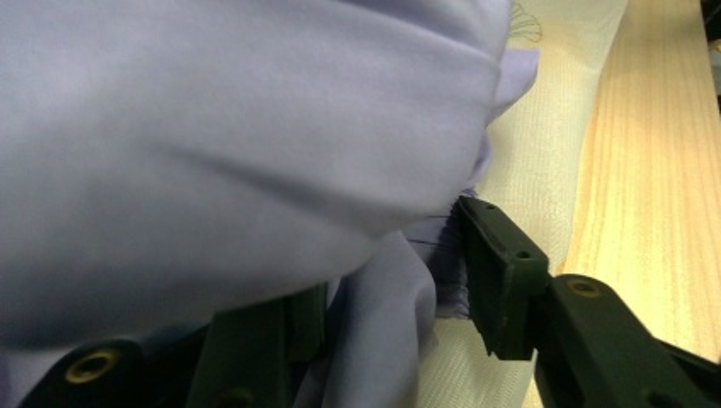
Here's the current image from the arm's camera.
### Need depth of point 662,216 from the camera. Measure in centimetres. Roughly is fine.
about 14 cm

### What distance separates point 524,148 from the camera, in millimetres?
about 141 mm

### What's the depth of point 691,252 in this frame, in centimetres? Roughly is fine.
about 13 cm

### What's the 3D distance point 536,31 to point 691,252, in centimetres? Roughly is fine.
about 11 cm

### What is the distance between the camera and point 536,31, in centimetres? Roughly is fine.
about 17 cm

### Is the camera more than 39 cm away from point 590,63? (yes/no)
no

